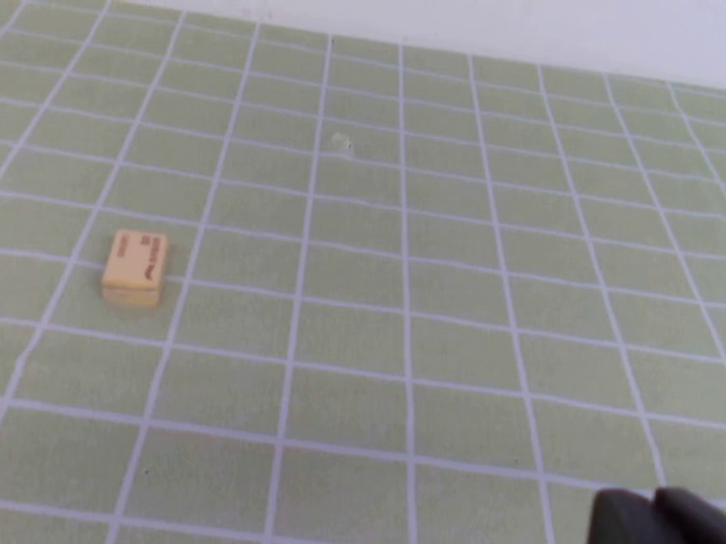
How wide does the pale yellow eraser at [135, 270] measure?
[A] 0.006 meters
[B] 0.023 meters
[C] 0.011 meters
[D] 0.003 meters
[B]
